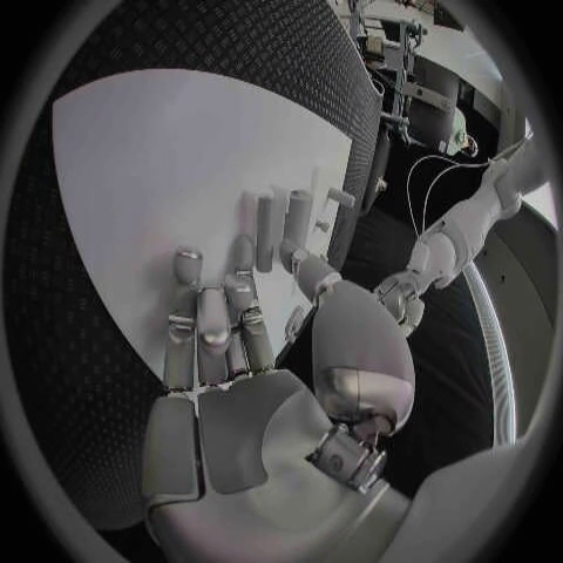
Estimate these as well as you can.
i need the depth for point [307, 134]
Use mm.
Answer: 147 millimeters
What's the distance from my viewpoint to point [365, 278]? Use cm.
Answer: 126.1 centimeters
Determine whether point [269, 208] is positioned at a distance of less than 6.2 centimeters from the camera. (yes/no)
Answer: no
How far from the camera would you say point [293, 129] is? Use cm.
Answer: 12.9 centimeters
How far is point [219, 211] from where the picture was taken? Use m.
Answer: 0.108 meters
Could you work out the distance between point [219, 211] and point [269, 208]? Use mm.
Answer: 38 millimeters
